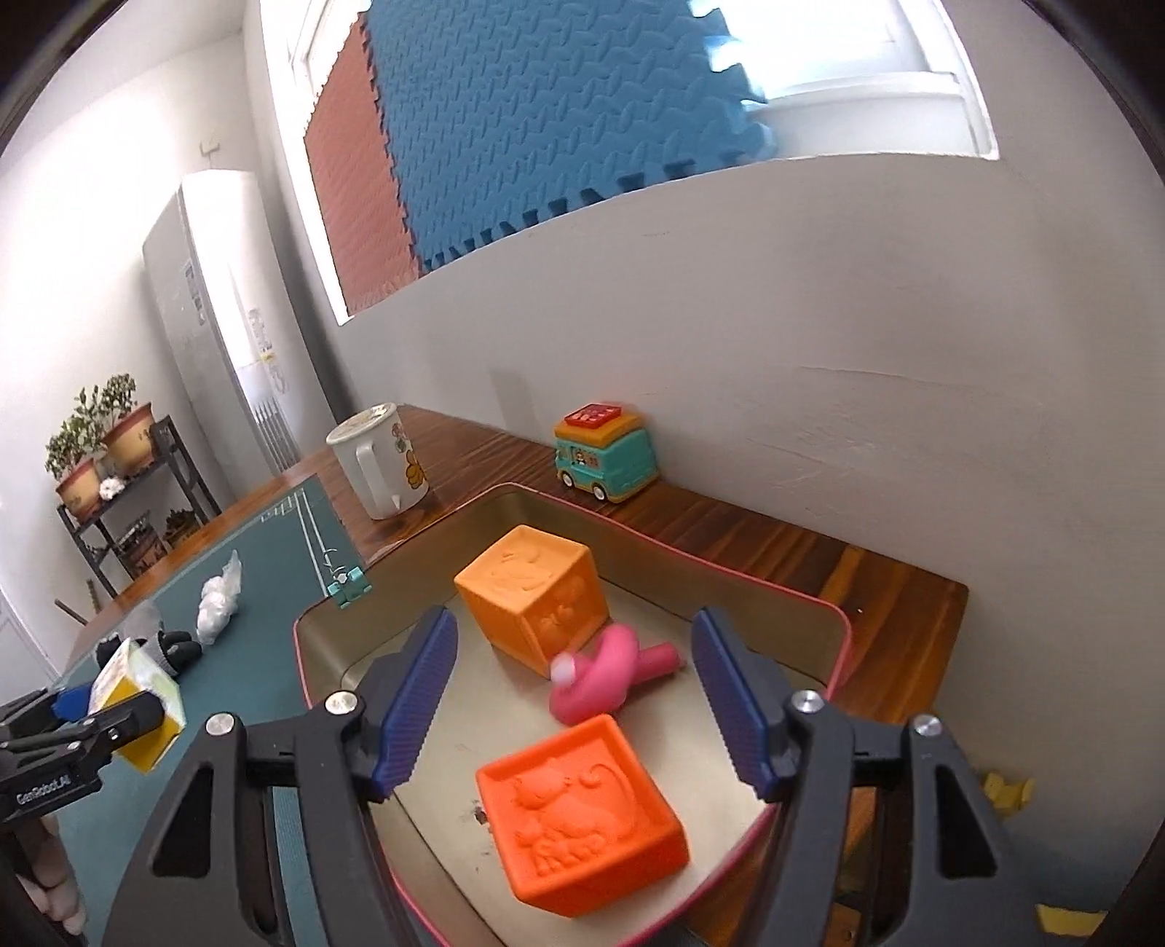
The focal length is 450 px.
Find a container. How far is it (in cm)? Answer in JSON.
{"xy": [771, 590], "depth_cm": 15.7}
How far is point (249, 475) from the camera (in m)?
1.27
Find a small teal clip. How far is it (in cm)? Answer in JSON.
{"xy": [349, 583], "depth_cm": 24.0}
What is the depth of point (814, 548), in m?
0.25
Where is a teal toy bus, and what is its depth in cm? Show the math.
Pixel: (601, 452)
Endpoints: (604, 402), (607, 501)
Apparent size = √((607 − 604)² + (501 − 402)²) = 99 px
True size ≈ 7.8 cm
Depth = focal length × true size ÷ apparent size = 450 × 7.8 ÷ 99 = 35.5 cm
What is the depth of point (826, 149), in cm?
16.8
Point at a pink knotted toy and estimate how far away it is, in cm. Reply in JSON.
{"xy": [605, 673], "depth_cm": 17.3}
